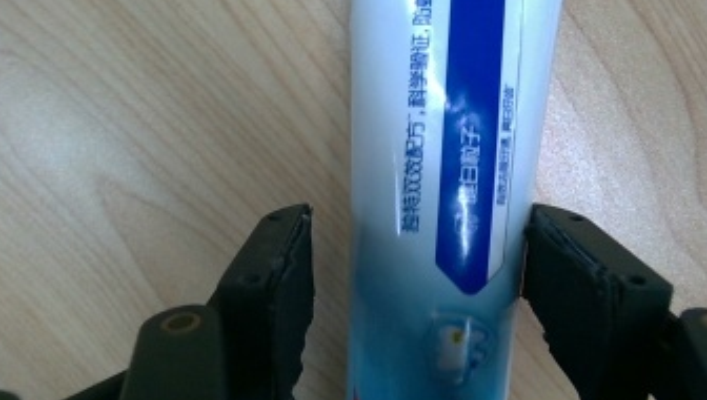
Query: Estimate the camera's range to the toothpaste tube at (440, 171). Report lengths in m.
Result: 0.077 m.
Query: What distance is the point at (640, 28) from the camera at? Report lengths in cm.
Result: 11.0 cm.
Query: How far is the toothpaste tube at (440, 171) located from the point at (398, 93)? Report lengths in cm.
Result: 1.5 cm.
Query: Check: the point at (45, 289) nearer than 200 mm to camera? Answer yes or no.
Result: Yes.
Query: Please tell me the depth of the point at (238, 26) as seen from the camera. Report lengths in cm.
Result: 11.9 cm.
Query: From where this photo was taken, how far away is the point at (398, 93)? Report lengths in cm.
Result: 7.7 cm.
